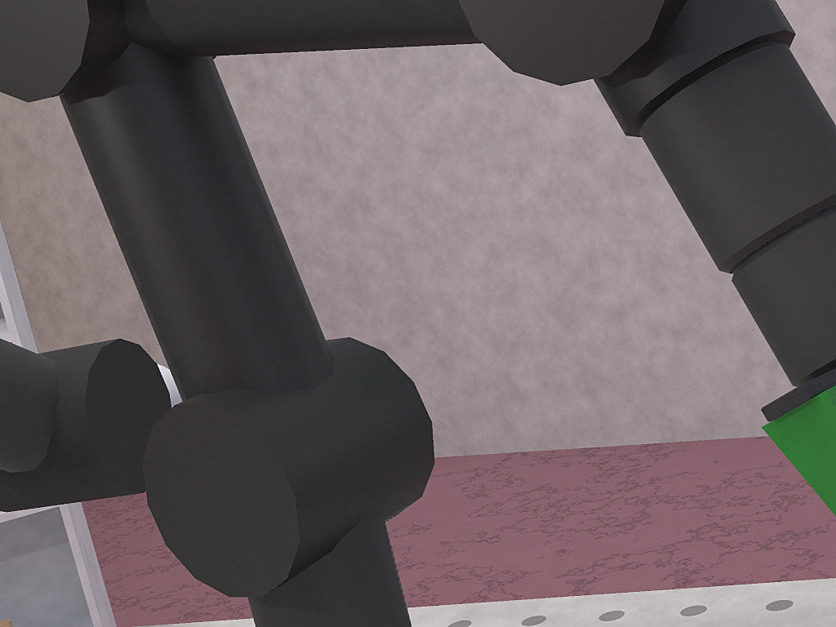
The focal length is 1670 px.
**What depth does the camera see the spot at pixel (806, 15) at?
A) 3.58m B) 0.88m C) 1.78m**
A) 3.58m

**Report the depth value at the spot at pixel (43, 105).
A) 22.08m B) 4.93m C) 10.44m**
B) 4.93m

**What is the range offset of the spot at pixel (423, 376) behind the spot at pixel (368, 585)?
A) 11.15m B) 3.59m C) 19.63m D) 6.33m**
B) 3.59m

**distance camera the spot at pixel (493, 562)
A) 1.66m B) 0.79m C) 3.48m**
C) 3.48m

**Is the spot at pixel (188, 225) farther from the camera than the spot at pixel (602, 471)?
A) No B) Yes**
A) No

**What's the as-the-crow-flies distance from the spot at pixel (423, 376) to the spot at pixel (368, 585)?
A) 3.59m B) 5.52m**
A) 3.59m

